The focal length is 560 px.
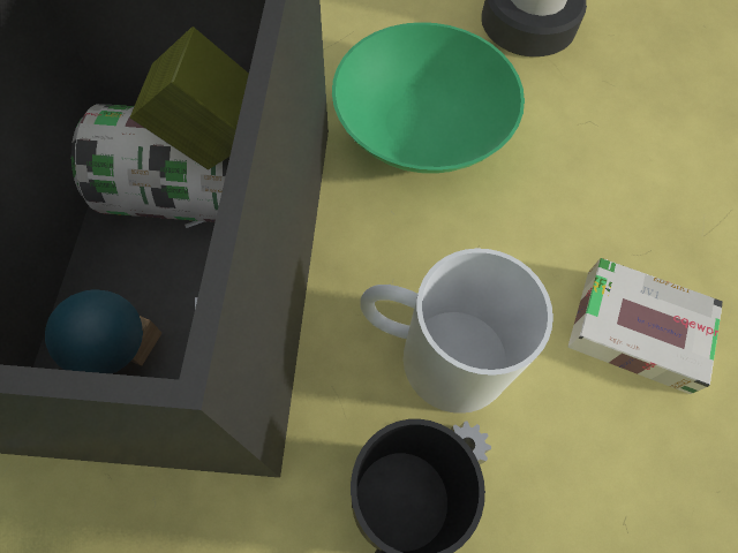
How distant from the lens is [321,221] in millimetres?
473

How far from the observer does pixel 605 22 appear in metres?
0.582

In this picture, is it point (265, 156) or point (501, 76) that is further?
point (501, 76)

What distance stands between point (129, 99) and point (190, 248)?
14.4 centimetres

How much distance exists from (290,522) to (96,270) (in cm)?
24.6

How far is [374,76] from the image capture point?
0.519 meters

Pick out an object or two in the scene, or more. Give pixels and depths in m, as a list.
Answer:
- block (193, 99): 0.330 m
- mug (468, 325): 0.432 m
- box (647, 326): 0.410 m
- bowl (428, 97): 0.529 m

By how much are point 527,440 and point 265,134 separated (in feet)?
0.928

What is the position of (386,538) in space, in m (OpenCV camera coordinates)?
(0.012, 0.171, 0.367)

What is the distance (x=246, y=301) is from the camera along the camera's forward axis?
0.786 feet

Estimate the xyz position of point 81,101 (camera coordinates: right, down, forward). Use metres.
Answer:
(-0.229, -0.139, 0.447)

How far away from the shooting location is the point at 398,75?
0.529 metres

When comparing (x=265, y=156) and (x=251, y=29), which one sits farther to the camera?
(x=251, y=29)

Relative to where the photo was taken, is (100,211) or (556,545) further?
(100,211)

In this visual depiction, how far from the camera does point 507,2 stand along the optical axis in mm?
541

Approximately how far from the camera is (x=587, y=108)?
0.532m

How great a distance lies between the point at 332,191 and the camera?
1.595 ft

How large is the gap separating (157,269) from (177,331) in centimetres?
5.7
